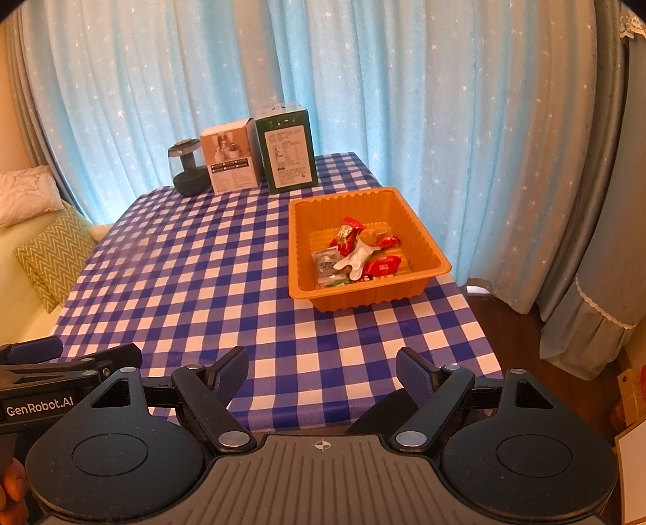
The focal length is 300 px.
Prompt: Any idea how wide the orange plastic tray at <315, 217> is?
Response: 21.6cm

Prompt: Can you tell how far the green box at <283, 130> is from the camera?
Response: 64.8cm

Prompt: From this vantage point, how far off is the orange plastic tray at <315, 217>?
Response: 58.1cm

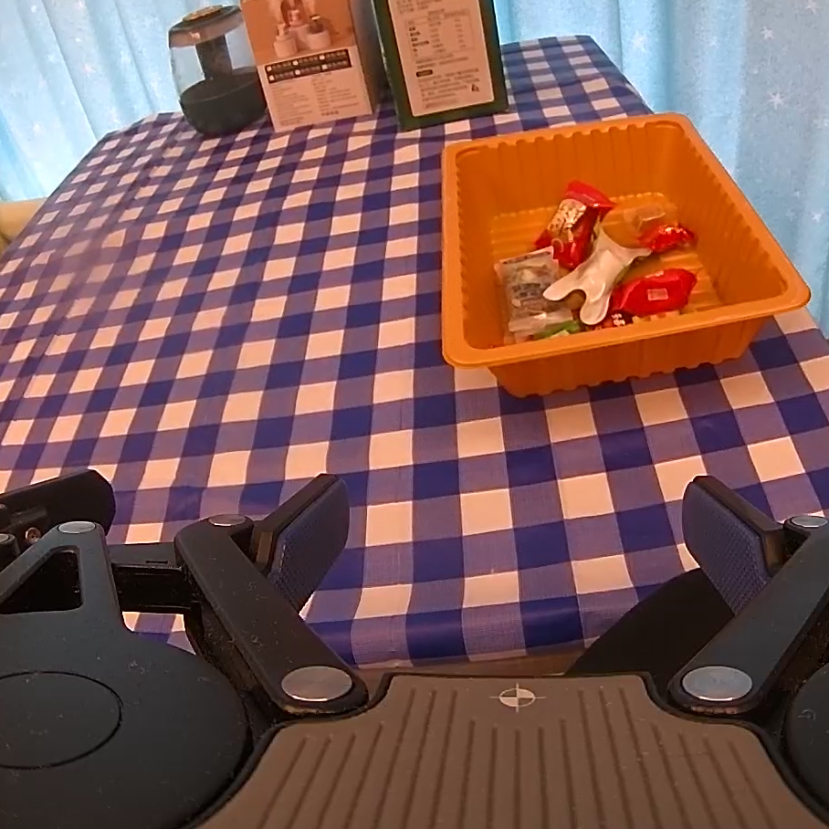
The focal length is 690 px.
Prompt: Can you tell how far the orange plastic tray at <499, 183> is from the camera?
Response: 58.0cm

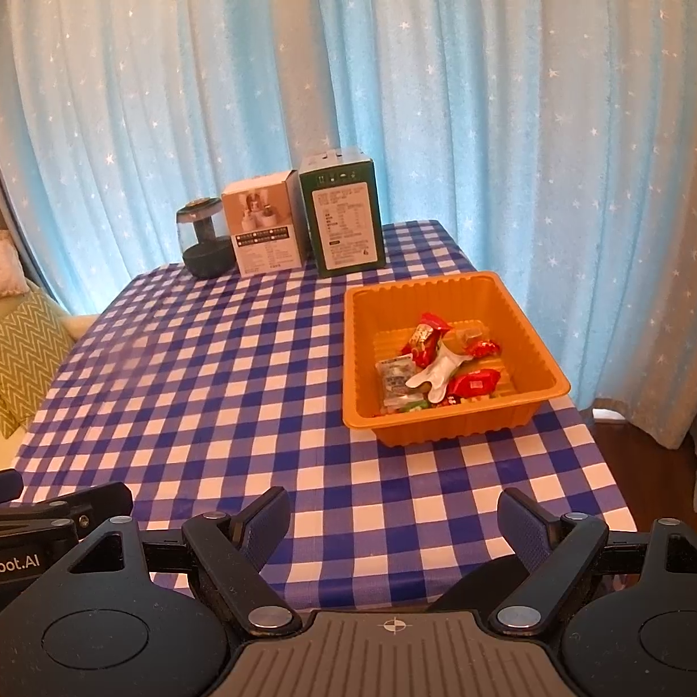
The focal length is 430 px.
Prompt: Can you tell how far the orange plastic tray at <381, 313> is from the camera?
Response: 58.4cm

